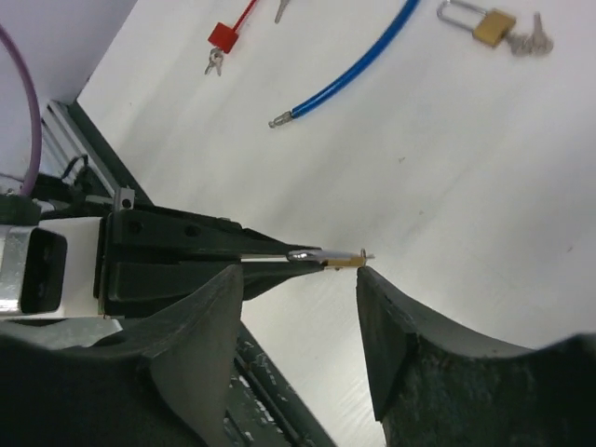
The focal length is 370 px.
Can you tell how much farther the camera is from the spot at (x=358, y=356) than from the spot at (x=205, y=304), in metres? Just the number. 0.282
Does the spot at (x=570, y=233) fall at a range of less than 0.2 m from the camera? No
Distance of the spot at (x=208, y=396) from the lens, in metres? Just the number. 0.091
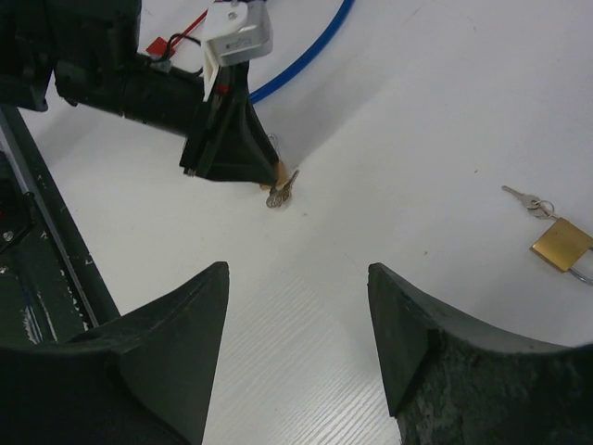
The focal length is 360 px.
Can you tell how much farther the camera is from the spot at (x=36, y=323) than from the spot at (x=468, y=111), in metres? Just the number. 0.080
Does the spot at (x=515, y=332) fall at a range of less than 0.6 m from the camera? Yes
Distance of the spot at (x=568, y=146) from the lens, in metres? Just the number. 0.330
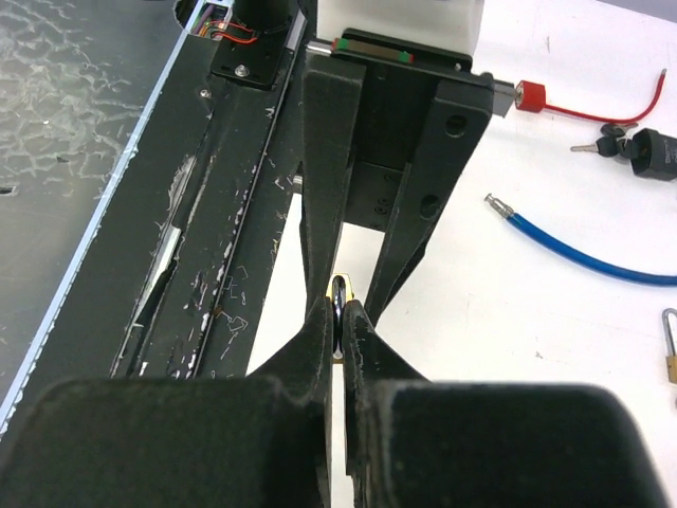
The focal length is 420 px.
Does the spot at (x=159, y=252) fall at a range of less than 0.9 m from the camera? Yes
Distance of the spot at (x=127, y=175) from the lens, in metres? Just the number. 0.396
